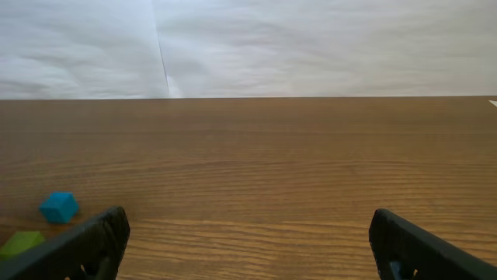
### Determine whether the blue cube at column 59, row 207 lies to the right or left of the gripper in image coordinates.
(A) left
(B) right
A

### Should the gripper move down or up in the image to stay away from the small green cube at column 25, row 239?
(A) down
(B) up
B

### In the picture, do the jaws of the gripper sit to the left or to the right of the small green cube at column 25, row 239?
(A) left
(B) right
B

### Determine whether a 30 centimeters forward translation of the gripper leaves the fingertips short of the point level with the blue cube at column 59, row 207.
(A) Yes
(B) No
B

